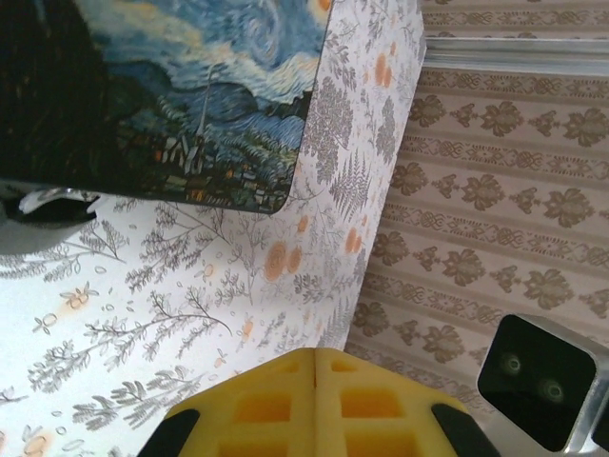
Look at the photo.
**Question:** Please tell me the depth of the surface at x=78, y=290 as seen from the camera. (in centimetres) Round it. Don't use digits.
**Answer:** eighteen centimetres

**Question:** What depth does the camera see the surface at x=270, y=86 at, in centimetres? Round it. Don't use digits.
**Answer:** fifteen centimetres

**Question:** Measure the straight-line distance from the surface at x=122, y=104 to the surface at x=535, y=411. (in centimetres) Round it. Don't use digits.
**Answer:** eighteen centimetres

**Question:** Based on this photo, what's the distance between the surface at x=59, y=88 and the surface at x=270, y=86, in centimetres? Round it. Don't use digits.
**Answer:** nine centimetres

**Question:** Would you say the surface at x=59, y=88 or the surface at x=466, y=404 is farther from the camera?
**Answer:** the surface at x=466, y=404

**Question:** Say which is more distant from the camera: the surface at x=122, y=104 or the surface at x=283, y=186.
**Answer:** the surface at x=283, y=186

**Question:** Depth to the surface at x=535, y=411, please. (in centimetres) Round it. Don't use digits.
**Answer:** fifteen centimetres

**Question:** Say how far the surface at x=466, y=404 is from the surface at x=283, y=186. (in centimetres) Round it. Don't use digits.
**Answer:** sixty-two centimetres

